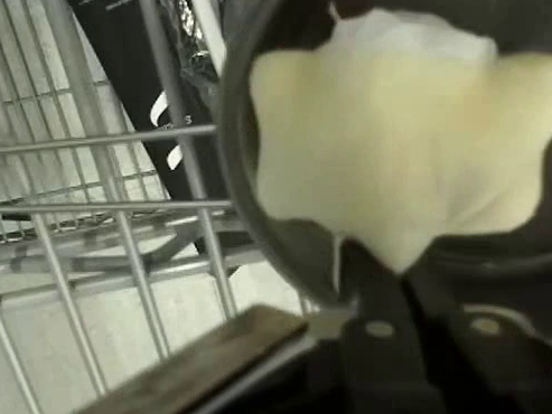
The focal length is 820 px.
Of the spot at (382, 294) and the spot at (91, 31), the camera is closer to the spot at (382, 294).
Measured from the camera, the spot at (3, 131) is 83.1 centimetres away.
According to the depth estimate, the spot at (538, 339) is 12.8 centimetres from the camera.
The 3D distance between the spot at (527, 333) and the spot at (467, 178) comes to 3.8 centimetres.
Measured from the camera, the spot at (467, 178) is 15.7 centimetres away.
